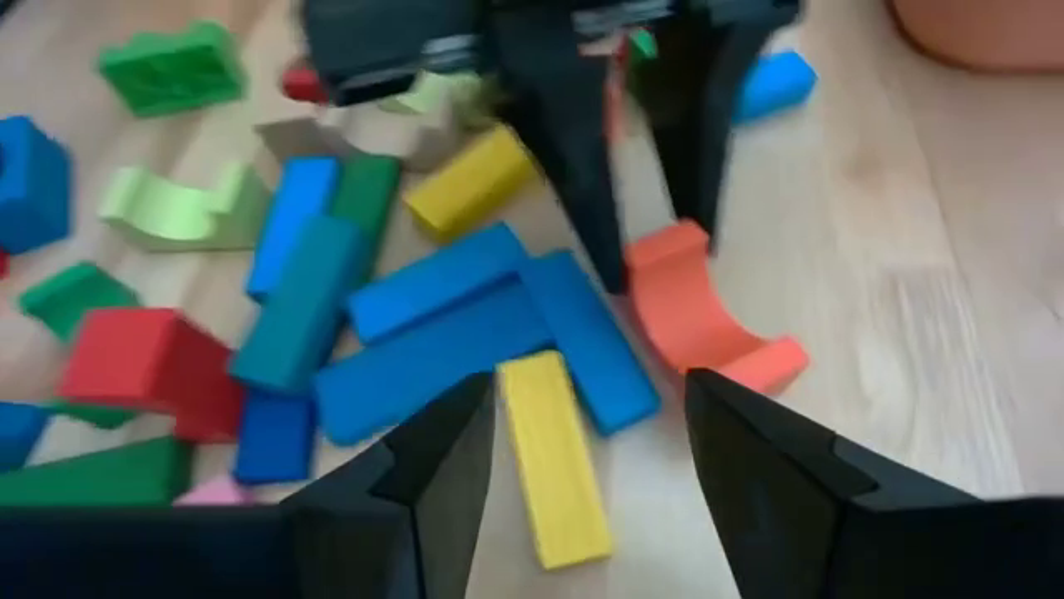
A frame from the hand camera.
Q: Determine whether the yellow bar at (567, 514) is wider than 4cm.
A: no
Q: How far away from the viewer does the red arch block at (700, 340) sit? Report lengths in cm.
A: 17.3
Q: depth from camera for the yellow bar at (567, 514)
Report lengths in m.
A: 0.176
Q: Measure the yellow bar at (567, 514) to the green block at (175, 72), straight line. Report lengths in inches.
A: 12.1
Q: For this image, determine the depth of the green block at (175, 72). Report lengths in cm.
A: 29.1
